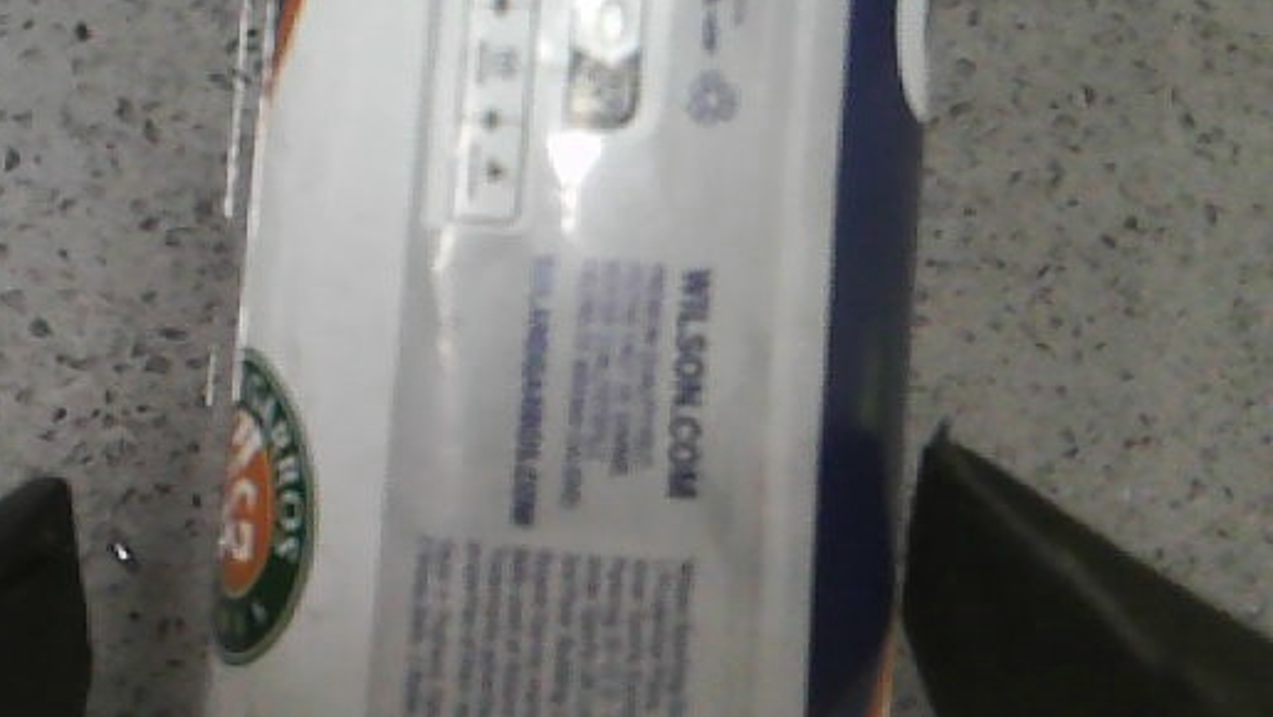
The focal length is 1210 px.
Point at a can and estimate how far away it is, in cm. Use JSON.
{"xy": [562, 488], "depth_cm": 8.5}
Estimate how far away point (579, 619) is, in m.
0.086
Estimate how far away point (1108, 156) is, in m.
0.189
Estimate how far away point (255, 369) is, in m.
0.097
